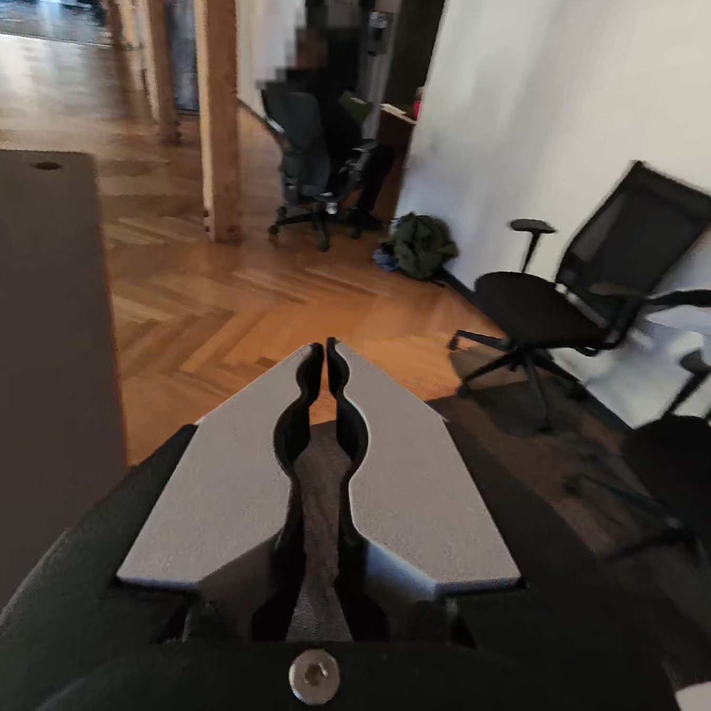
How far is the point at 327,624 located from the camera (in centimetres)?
114.0

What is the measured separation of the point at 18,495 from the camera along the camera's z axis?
0.24m

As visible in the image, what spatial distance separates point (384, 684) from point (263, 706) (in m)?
0.01

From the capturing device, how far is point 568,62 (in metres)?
2.09

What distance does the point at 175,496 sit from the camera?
74 mm

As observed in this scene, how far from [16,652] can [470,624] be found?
2.42 inches

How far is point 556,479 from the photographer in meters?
1.76

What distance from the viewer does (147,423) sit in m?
1.55

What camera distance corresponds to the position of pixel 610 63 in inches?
76.06

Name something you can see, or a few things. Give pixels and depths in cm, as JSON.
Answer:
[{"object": "green bag", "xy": [421, 244], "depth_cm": 289.0}, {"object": "chair", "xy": [315, 152], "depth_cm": 266.5}, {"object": "wooden post", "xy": [219, 98], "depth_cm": 234.1}]

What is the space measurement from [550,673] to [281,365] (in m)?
0.09

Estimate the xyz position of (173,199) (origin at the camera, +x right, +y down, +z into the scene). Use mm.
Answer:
(-1413, -1178, 3226)

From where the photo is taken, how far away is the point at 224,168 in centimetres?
256.1

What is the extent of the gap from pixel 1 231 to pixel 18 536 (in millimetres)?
405

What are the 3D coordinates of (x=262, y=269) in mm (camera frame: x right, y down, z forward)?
(-597, -531, 2654)
